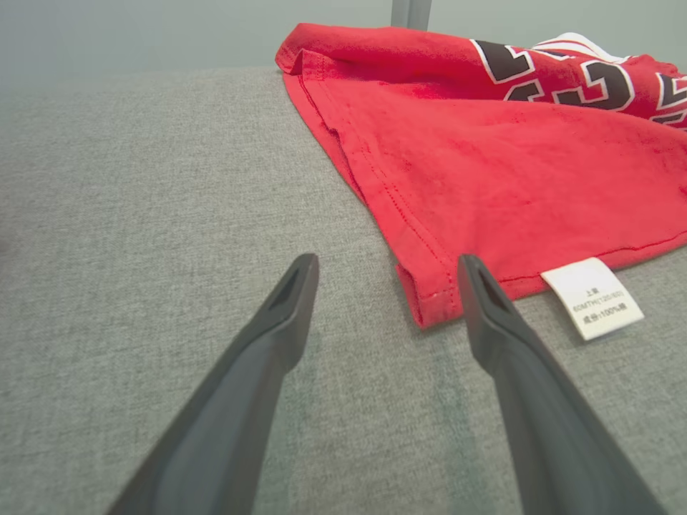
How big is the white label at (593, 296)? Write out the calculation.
Real size: about 3.0 cm
Opposite edges: (571, 263), (616, 330)
Size in pixels = sqrt((616 - 571)^2 + (330 - 263)^2) = 81 px
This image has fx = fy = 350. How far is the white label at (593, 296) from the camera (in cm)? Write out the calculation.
Depth = focal length * real size / size in pixels = 350 * 3.0 / 81 = 13.0 cm
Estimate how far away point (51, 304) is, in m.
0.125
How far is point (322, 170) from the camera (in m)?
0.189
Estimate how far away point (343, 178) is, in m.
0.185
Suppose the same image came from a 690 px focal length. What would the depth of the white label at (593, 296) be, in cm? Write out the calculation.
Depth = focal length * real size / size in pixels = 690 * 3.0 / 81 = 25.6 cm
